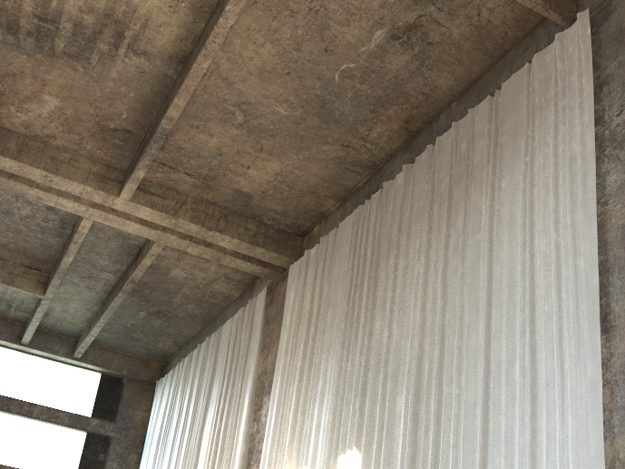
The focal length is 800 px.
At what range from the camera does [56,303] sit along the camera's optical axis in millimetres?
19983

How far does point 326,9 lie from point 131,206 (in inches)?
220

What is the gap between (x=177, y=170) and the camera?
46.6 ft

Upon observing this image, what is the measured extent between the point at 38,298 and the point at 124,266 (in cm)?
360

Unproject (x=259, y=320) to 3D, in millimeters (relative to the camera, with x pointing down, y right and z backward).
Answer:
(1729, -1055, -15871)

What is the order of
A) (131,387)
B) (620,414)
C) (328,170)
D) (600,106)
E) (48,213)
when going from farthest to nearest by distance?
(131,387), (48,213), (328,170), (600,106), (620,414)

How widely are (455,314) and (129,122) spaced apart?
21.6 feet

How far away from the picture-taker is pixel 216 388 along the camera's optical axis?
17.0m

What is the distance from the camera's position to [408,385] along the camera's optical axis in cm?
984

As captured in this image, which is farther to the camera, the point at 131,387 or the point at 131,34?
the point at 131,387

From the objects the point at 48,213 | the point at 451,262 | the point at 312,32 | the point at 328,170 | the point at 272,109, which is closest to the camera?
the point at 451,262

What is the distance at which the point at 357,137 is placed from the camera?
12790mm

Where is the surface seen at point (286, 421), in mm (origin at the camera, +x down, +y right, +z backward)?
(3094, -435, -12973)

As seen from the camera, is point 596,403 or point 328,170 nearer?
point 596,403

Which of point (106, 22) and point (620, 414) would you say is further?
point (106, 22)

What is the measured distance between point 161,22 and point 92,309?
1070 centimetres

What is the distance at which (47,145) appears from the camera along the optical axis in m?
14.0

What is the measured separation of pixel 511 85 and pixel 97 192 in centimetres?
746

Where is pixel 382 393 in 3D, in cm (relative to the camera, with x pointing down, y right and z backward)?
(209, 92, -1035)

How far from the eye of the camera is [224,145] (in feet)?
44.0

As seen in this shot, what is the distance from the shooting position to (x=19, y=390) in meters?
47.8

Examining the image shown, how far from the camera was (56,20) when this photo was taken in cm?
1138

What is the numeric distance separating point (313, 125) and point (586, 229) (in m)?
5.70
